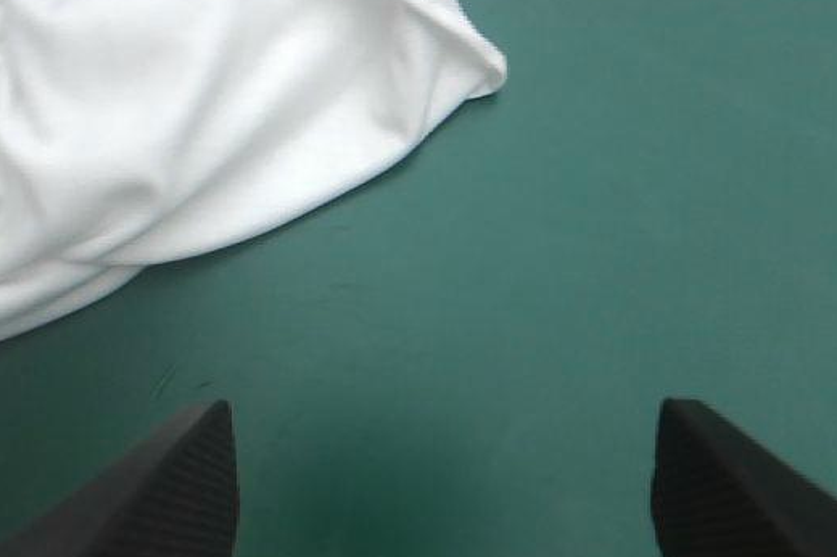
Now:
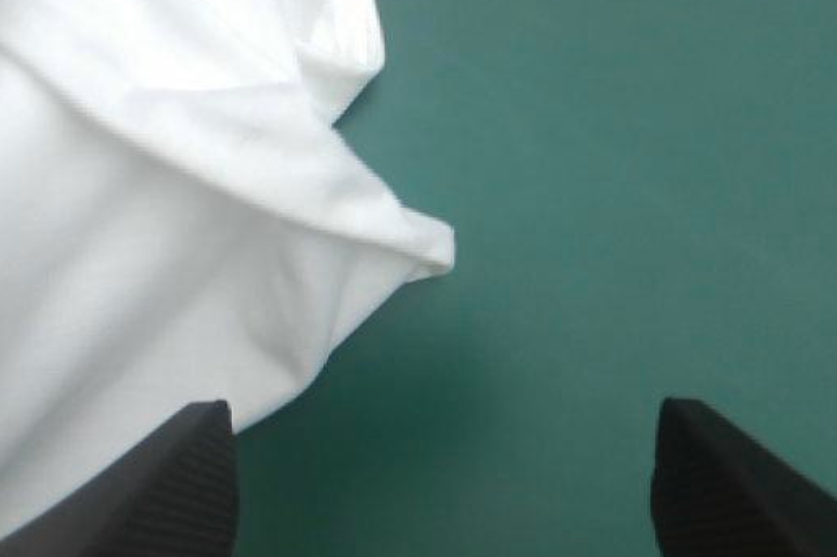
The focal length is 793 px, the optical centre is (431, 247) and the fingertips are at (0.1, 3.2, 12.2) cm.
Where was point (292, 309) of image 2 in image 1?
[404, 85]
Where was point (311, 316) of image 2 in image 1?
[416, 88]
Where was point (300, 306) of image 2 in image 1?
[409, 81]
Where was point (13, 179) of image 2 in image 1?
out of view
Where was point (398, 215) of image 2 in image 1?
[469, 26]
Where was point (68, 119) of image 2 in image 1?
out of view
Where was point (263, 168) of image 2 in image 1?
out of view
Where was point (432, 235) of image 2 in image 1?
[491, 48]
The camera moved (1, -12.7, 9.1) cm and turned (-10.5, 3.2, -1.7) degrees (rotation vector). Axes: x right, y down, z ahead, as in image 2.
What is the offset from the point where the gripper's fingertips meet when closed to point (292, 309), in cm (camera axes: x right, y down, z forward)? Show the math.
Match in image 1: (404, 85)
Lens distortion: small
Corrected for the turn = (404, 85) rotated by (10.5, -3.2, 1.7) degrees = (364, -76)
Disparity in y = -76 − 309 = -385 px
Pixels from centre = -76 − 247 = -323 px
Depth = (focal length × move down − pixels from centre × move ahead) ÷ disparity = (793 × (-12.7) − (-323) × 9.1) ÷ (-385) = (-10071.1 − (-2939.3)) ÷ (-385) = -7131.8 ÷ (-385) = 18.5 cm
Right of the camera = (x − centre x) × depth ÷ focal length = (292 − 431) × 18.5 ÷ 793 = -3.2 cm
Down from the camera = (y − centre y) × depth ÷ focal length = (309 − 247) × 18.5 ÷ 793 = 1.4 cm
Offset = (right, down, depth) − fingertips = (-3.2, 1.4, 18.5) − (0.1, 3.2, 12.2) = (-3.3, -1.8, 6.3) cm
Between the fingers? no
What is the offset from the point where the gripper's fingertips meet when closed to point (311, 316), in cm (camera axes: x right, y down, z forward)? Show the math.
Match in image 1: (416, 88)
Lens distortion: small
Corrected for the turn = (416, 88) rotated by (10.5, -3.2, 1.7) degrees = (377, -73)
Disparity in y = -73 − 316 = -389 px
Pixels from centre = -73 − 247 = -320 px
Depth = (focal length × move down − pixels from centre × move ahead) ÷ disparity = (793 × (-12.7) − (-320) × 9.1) ÷ (-389) = (-10071.1 − (-2912)) ÷ (-389) = -7159.1 ÷ (-389) = 18.4 cm
Right of the camera = (x − centre x) × depth ÷ focal length = (311 − 431) × 18.4 ÷ 793 = -2.8 cm
Down from the camera = (y − centre y) × depth ÷ focal length = (316 − 247) × 18.4 ÷ 793 = 1.6 cm
Offset = (right, down, depth) − fingertips = (-2.8, 1.6, 18.4) − (0.1, 3.2, 12.2) = (-2.9, -1.6, 6.2) cm
Between the fingers? no
